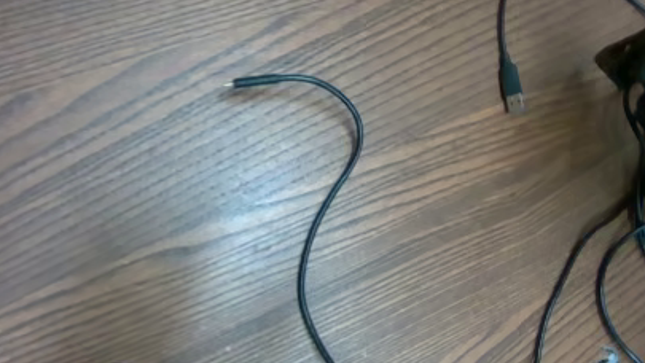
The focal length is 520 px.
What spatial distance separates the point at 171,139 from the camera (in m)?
0.36

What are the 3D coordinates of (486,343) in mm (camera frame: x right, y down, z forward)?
(131, 129, 396)

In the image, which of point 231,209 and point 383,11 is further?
point 383,11

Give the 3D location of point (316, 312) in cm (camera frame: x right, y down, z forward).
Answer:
(-0.4, 9.4, 36.9)

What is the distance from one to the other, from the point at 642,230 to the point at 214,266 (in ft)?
1.22

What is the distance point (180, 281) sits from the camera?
1.153ft

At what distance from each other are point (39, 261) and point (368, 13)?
289 millimetres

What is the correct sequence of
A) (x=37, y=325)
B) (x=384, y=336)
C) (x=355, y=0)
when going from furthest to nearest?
(x=355, y=0), (x=384, y=336), (x=37, y=325)

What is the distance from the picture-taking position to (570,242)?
1.397ft

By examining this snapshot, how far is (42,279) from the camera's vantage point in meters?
0.33

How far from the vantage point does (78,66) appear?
0.36m

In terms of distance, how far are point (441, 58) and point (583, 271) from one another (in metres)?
0.22

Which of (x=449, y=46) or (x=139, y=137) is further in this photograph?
(x=449, y=46)

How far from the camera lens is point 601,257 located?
0.43 m

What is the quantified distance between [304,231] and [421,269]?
95mm

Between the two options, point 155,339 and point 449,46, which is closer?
point 155,339

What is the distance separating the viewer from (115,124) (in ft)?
1.17

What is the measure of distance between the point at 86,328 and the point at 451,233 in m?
0.27

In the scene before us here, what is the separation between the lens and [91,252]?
342mm

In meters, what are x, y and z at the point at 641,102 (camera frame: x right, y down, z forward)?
(0.221, -0.055, 0.344)

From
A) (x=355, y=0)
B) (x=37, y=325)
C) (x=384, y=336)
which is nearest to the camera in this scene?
(x=37, y=325)

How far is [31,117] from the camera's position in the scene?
1.134 feet

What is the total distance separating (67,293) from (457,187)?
28.6 centimetres
